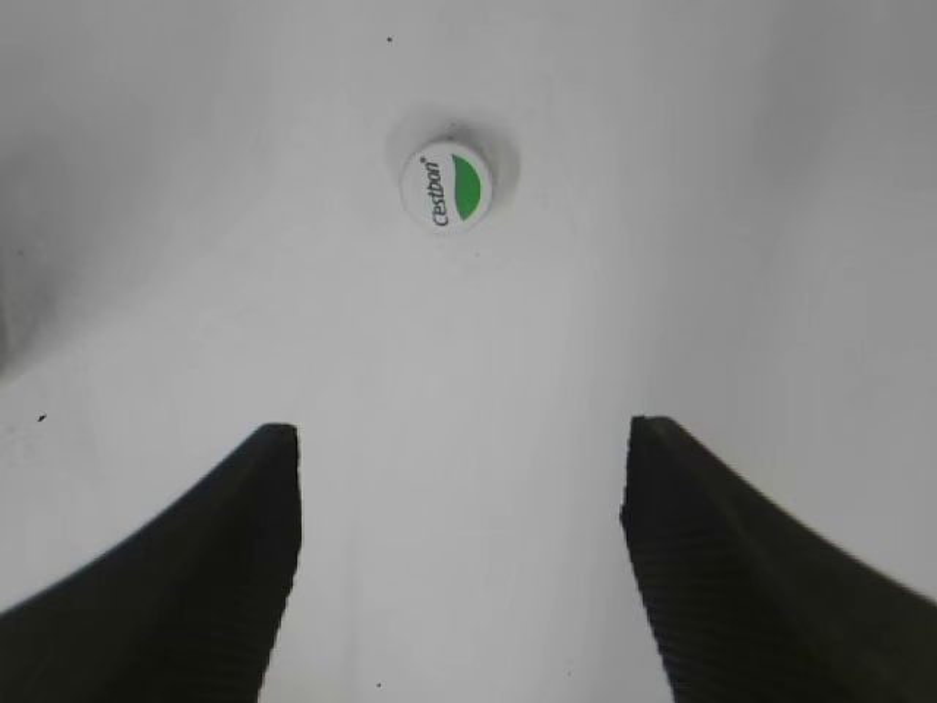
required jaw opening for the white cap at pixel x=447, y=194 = 3.0 centimetres.
